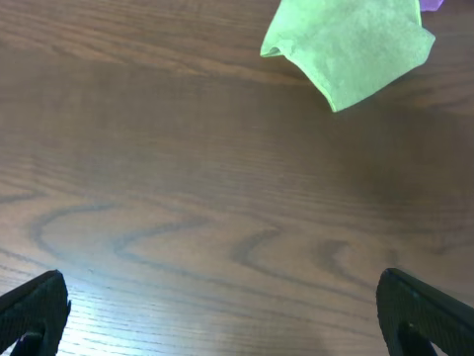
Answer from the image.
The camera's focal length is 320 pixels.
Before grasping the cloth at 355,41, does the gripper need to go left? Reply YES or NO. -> NO
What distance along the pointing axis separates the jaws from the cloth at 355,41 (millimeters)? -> Around 333 mm
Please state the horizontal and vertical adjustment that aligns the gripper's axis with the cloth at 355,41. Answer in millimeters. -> Right by 158 mm; up by 61 mm
